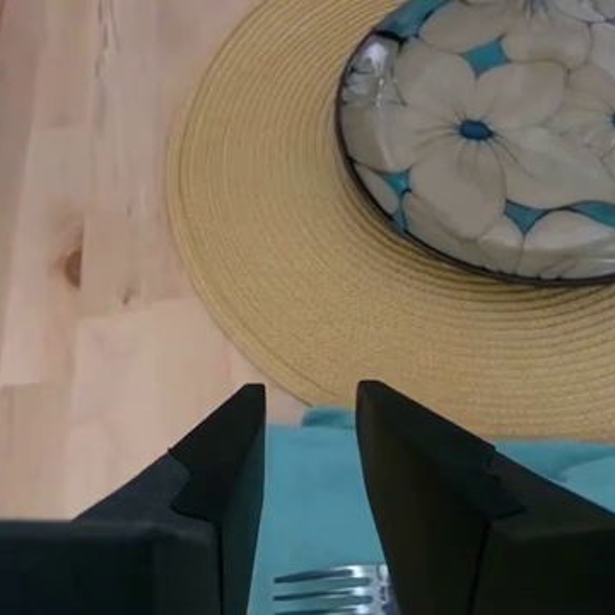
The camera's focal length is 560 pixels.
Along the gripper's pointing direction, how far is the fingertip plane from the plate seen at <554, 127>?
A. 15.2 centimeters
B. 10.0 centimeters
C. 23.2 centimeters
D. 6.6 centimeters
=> C. 23.2 centimeters
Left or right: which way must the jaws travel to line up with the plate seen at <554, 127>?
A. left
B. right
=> B. right
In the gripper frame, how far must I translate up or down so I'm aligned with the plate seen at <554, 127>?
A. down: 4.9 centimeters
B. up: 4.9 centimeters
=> B. up: 4.9 centimeters
